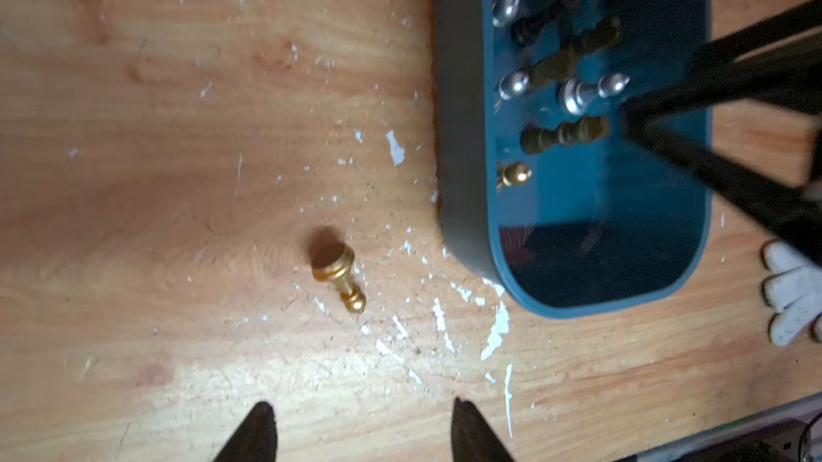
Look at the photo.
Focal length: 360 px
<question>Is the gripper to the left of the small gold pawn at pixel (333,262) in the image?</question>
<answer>No</answer>
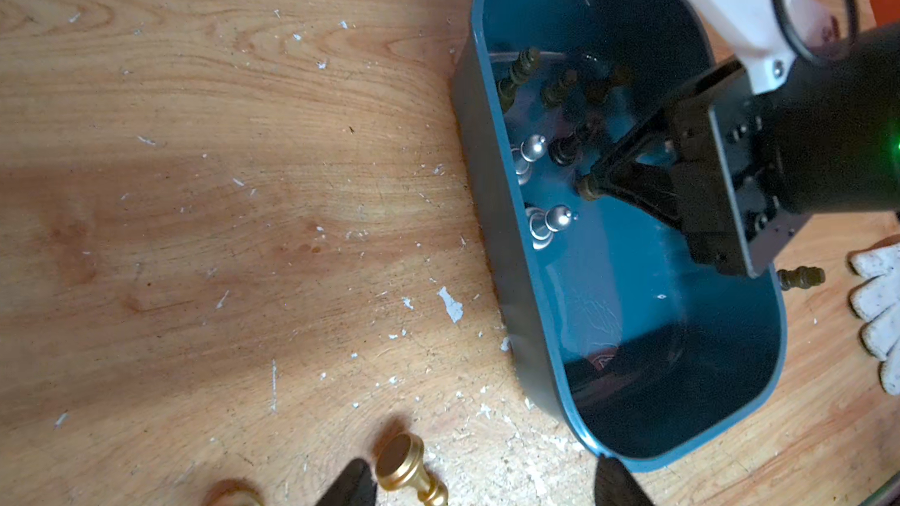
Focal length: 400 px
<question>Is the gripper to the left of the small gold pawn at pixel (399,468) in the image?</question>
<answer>No</answer>
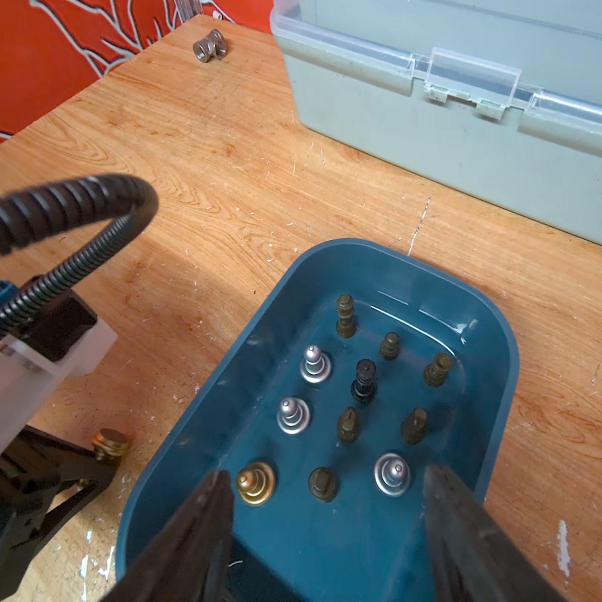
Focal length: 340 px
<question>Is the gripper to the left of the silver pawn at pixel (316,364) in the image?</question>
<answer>No</answer>
